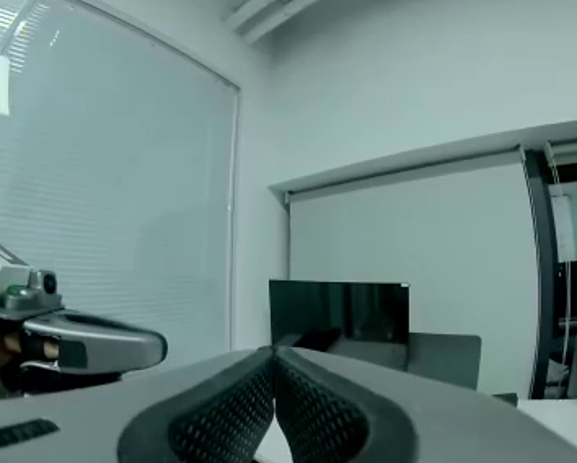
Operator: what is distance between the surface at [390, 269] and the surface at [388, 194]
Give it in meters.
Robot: about 0.39 m
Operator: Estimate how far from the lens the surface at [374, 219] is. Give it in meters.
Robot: about 1.29 m
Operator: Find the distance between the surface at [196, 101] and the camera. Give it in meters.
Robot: about 1.19 m
